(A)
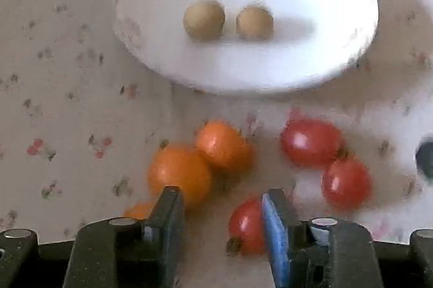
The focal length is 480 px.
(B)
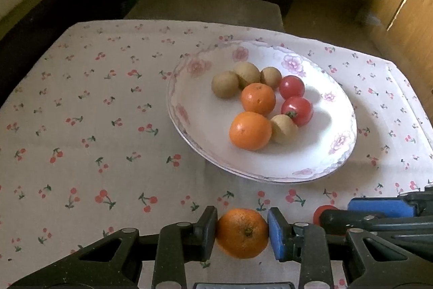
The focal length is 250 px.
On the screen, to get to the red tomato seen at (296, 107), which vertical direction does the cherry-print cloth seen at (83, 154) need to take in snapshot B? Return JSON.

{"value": "up"}

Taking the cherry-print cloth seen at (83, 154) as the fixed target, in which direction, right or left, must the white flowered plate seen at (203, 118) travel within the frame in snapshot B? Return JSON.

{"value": "left"}

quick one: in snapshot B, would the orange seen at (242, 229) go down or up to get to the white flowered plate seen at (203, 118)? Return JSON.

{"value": "up"}

